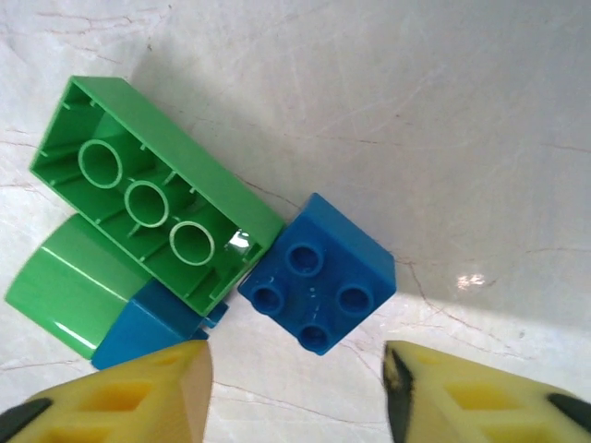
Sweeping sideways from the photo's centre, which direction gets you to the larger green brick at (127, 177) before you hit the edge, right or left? Left
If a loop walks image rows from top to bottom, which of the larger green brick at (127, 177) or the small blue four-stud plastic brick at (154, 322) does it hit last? The small blue four-stud plastic brick
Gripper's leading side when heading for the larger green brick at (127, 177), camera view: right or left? Left
